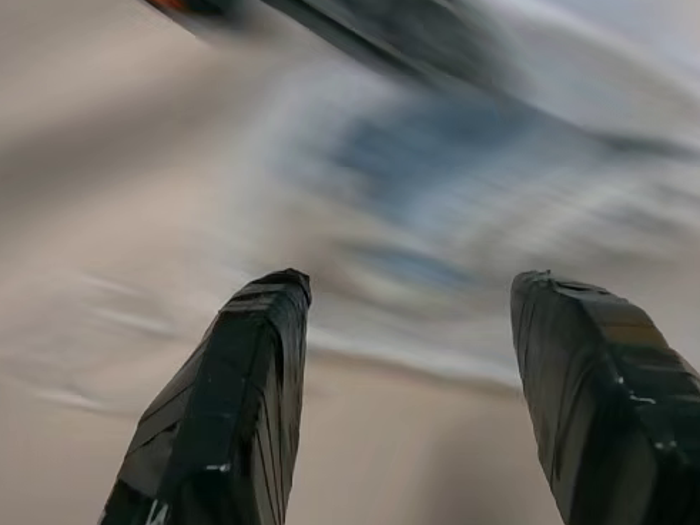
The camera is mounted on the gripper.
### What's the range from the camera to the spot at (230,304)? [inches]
3.2 in

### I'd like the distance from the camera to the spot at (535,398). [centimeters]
8.9 cm

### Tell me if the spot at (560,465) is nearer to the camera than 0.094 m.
yep

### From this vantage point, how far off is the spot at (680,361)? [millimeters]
66 mm

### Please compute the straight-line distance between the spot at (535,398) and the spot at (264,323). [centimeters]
4.5 cm

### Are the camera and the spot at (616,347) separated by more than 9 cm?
nope

